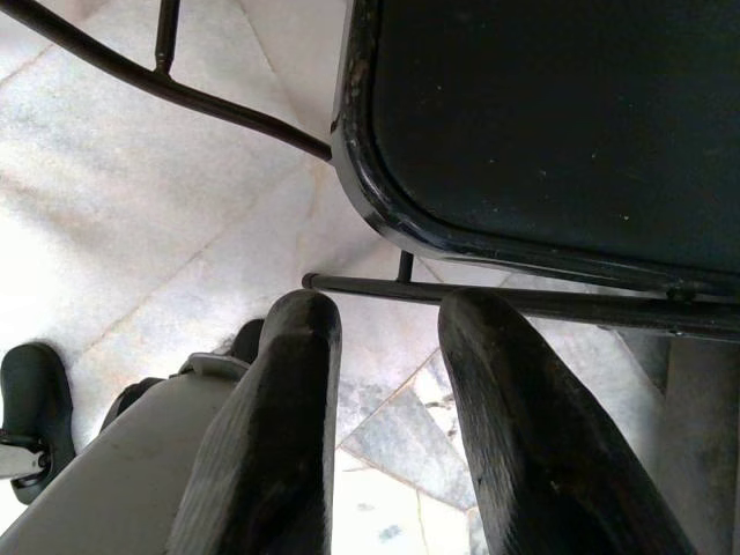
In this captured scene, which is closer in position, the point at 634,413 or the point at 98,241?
the point at 98,241

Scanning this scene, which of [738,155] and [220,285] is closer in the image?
[738,155]

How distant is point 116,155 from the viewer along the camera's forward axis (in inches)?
23.56

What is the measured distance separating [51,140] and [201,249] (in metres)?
0.233

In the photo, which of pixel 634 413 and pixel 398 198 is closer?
pixel 398 198

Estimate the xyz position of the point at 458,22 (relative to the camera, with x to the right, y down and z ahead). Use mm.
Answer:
(43, -122, 227)

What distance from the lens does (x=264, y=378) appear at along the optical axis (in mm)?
66

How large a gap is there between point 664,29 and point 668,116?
0.043 metres

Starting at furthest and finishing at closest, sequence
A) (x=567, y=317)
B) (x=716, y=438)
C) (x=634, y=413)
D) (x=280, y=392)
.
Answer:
(x=634, y=413), (x=716, y=438), (x=567, y=317), (x=280, y=392)

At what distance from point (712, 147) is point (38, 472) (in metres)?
0.715

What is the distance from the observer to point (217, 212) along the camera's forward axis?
1.997 ft

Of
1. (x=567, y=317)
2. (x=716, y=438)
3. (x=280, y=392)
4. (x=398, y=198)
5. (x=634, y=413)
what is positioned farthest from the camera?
(x=634, y=413)

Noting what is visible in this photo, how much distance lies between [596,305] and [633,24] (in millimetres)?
167

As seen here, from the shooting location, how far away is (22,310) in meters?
0.587

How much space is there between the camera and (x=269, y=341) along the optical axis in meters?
0.077

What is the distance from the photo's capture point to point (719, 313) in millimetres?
256

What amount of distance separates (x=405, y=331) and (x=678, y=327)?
1.277 feet

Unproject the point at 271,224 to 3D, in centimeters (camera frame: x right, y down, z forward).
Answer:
(-13.0, -6.3, 61.5)

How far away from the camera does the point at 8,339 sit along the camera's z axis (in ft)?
1.917

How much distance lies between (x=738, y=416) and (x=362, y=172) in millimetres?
520

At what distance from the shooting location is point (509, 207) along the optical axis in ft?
0.747

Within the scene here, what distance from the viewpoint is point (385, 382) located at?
632mm

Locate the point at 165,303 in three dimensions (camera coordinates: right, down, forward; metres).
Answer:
(-0.263, 0.040, 0.600)
